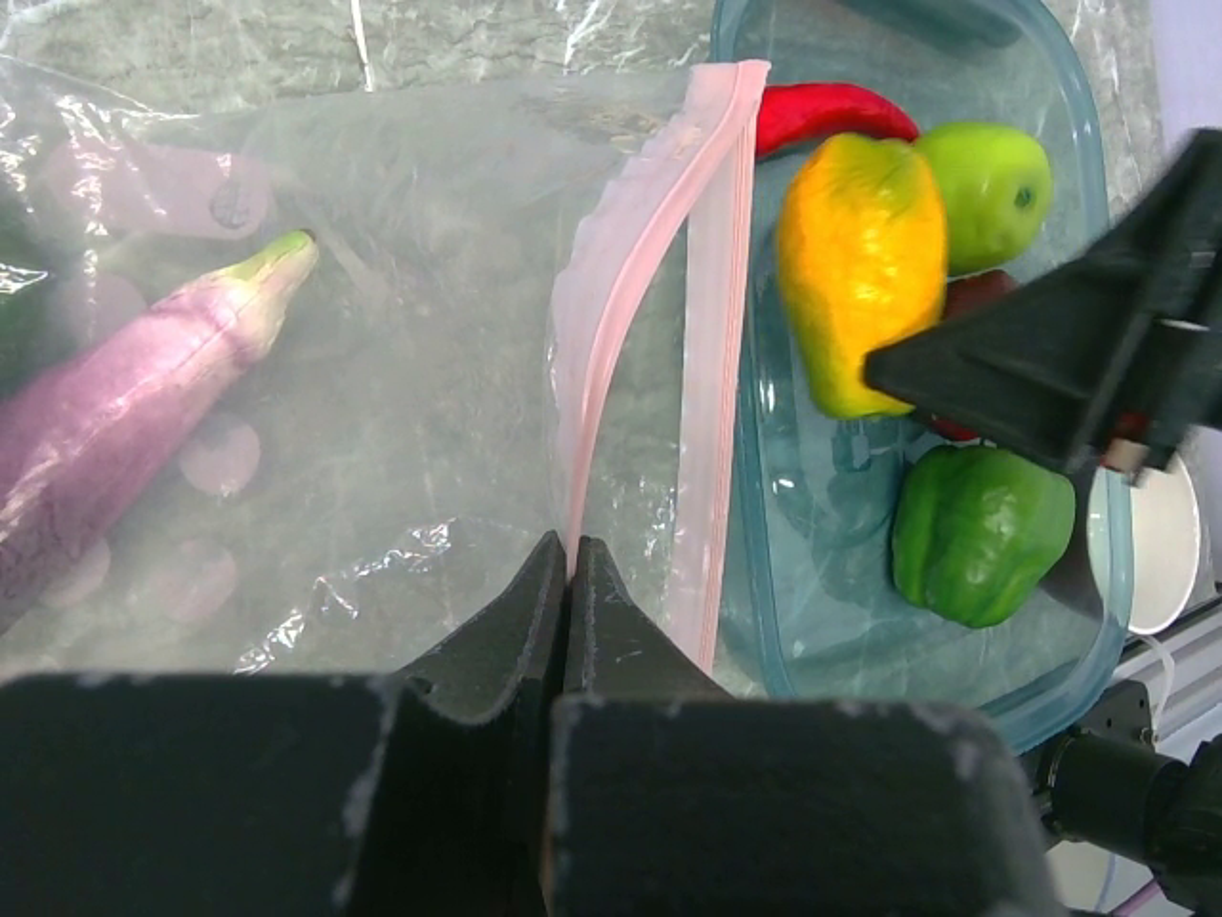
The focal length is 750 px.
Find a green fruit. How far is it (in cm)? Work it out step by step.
Position in the image: (990, 167)
Edges: (974, 123), (1010, 258)
Span in the image = sqrt((1010 - 974)**2 + (258 - 123)**2) = 140 px
Real span ~ 6.8 cm
Depth = focal length * real span / span in the image = 750 * 6.8 / 140 = 36.4 cm
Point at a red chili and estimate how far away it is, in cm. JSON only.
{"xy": [799, 113], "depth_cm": 35.8}
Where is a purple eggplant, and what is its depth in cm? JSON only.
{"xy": [104, 419], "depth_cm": 24.5}
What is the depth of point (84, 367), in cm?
24.4
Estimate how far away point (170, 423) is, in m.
0.252
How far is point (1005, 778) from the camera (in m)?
0.031
